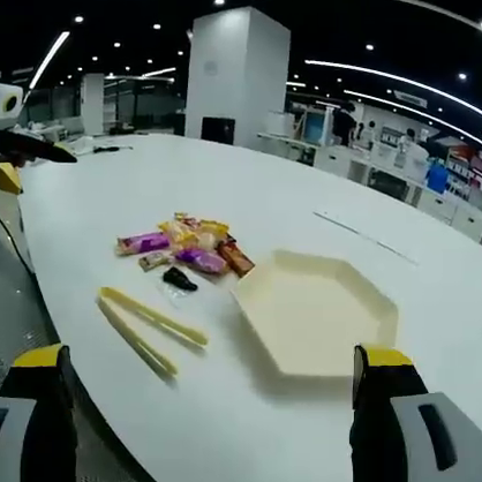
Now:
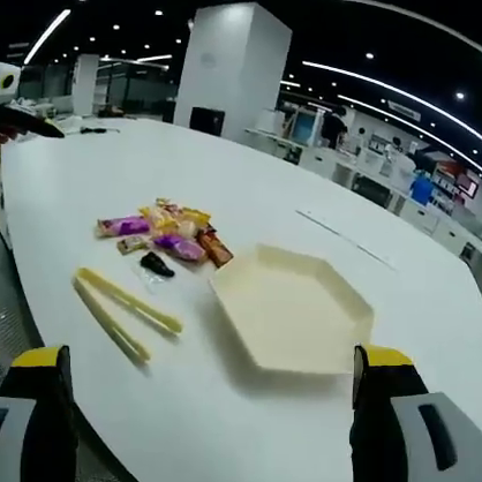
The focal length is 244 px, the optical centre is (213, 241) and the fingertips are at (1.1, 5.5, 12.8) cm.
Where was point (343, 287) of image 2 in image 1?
[364, 286]
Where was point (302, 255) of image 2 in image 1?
[321, 257]
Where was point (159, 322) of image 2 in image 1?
[184, 336]
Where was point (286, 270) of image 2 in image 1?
[306, 274]
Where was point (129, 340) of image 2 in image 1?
[156, 355]
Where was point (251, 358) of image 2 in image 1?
[275, 365]
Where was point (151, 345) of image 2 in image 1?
[177, 359]
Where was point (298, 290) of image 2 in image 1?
[318, 293]
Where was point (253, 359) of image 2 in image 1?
[277, 366]
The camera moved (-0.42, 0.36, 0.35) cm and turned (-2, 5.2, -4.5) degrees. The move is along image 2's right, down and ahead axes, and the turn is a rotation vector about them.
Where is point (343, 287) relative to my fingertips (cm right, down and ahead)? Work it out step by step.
Same point in image 1: (364, 286)
Lens distortion: too large to triangulate
Depth ≈ 30.8 cm
Right of the camera ≈ 18.4 cm
Down from the camera ≈ 6.5 cm
Offset = (right, down, depth) - fingertips = (18.4, 6.5, 30.8) - (1.1, 5.5, 12.8) = (17.3, 1.0, 18.0) cm
If I closed now, would that point be between the fingertips? no
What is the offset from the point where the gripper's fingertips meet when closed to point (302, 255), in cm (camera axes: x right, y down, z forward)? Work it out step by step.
Same point in image 1: (321, 257)
Lens distortion: small
Corrected for the turn = (321, 257) rotated by (2, -5.2, 4.5) degrees = (294, 255)
Parallax in x = 294 - 302 = -8 px, too small to triangulate
Depth ≈ 34.7 cm
Right of the camera ≈ 13.3 cm
Down from the camera ≈ 2.0 cm
Offset = (right, down, depth) - fingertips = (13.3, 2.0, 34.7) - (1.1, 5.5, 12.8) = (12.2, -3.5, 21.9) cm
If I closed now, would that point be between the fingertips? no
